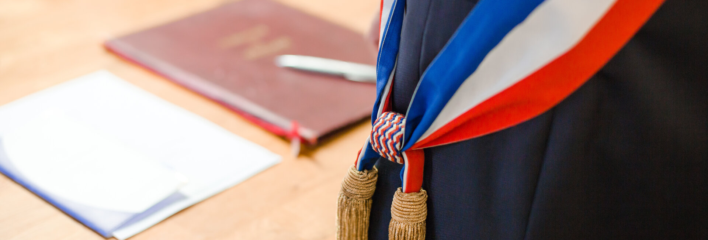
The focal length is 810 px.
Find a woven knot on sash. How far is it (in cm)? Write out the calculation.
Pixel: (389, 135)
Edge pixels: (389, 112), (389, 159)
Apparent size = 159 - 112 = 47 px
Actual size ≈ 3.7 cm
Depth = focal length * actual size / apparent size = 810 * 3.7 / 47 = 63.8 cm
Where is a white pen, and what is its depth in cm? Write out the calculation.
Pixel: (329, 67)
Edge pixels: (275, 58), (375, 74)
Apparent size = sqrt((375 - 275)^2 + (74 - 58)^2) = 101 px
Actual size ≈ 11.6 cm
Depth = focal length * actual size / apparent size = 810 * 11.6 / 101 = 93.0 cm
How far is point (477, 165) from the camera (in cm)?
64.2
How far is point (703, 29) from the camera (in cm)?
57.8
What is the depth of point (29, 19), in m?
1.04
